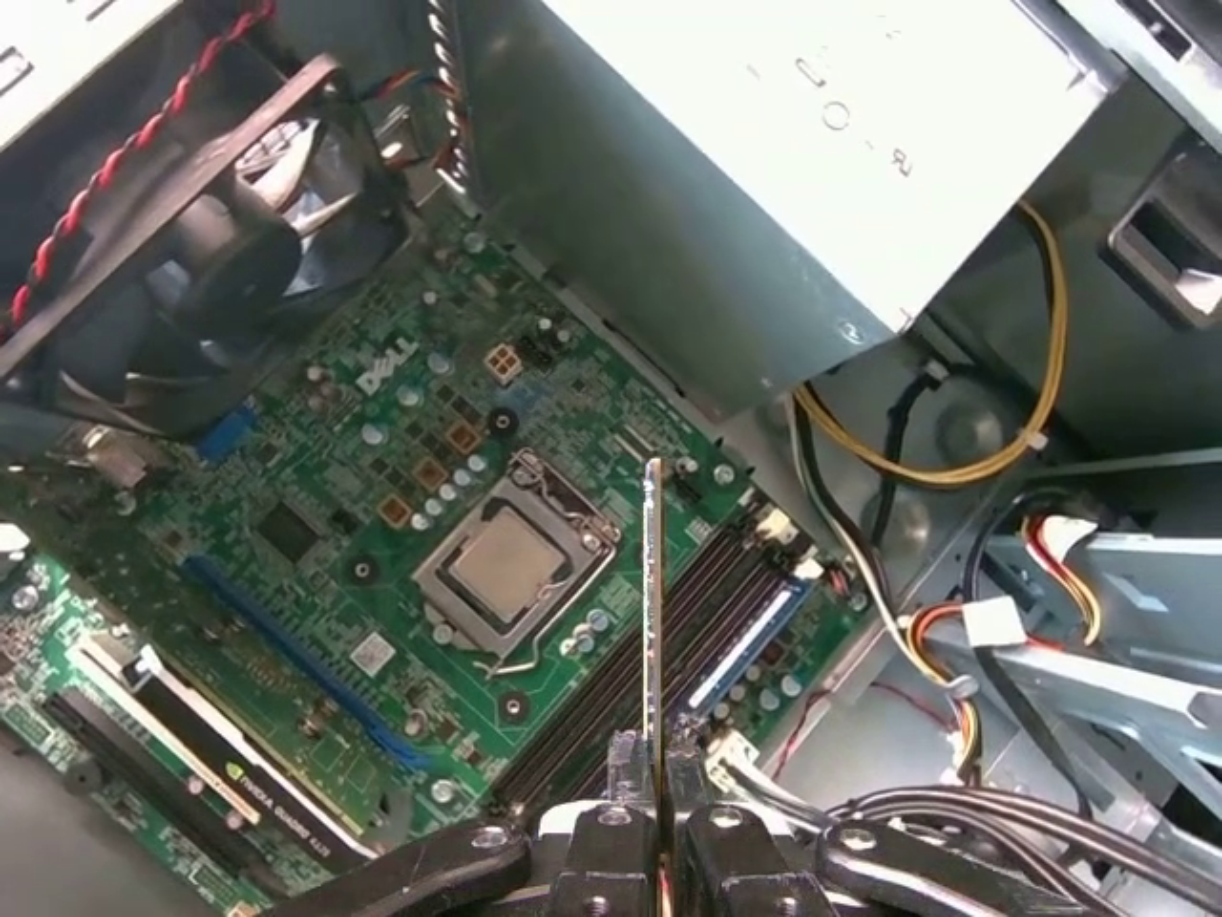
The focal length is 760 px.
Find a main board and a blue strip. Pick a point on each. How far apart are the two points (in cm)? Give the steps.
Main board: at (379, 577), depth ~ 27.8 cm
Blue strip: at (201, 568), depth ~ 26.2 cm
Offset in the image plane ~ 5.7 cm
Depth offset = 27.8 - 26.2 = 1.6 cm
Straight-line distance = sqrt(offset in the image plane**2 + depth offset**2) = sqrt(5.7**2 + 1.6**2) = 5.9 cm
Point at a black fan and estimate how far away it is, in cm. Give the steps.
Location: (243, 234)
Edges: (54, 411), (361, 116)
Span in pixels = sqrt((361 - 54)**2 + (411 - 116)**2) = 426 px
True span ~ 9.3 cm
Distance from the camera = focal length * true span / span in pixels = 760 * 9.3 / 426 = 16.6 cm
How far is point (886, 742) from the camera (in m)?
0.310
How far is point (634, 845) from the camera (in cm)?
9.6
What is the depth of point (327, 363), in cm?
28.2
